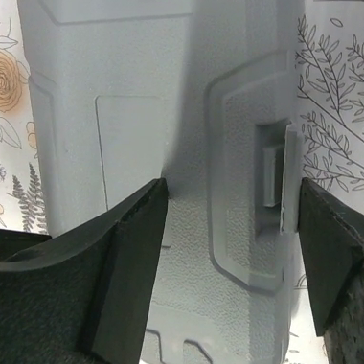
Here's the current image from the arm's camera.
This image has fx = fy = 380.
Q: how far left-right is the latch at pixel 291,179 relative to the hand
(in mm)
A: 22 mm to the right
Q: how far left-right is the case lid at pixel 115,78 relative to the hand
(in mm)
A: 45 mm to the left
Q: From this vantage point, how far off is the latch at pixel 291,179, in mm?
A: 133 mm
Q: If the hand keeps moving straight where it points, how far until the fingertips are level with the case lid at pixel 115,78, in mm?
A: 30 mm
